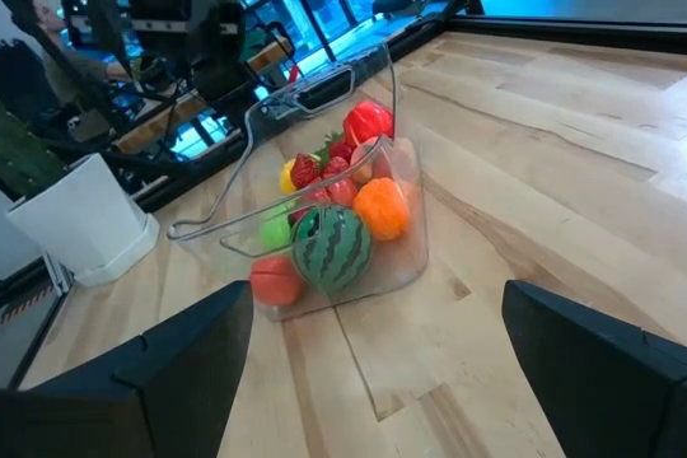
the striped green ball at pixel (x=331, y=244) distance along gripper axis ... 0.169 metres.
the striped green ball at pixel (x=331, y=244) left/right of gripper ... Left.
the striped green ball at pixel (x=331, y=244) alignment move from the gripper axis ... Left 0.025 metres; down 0.055 metres.
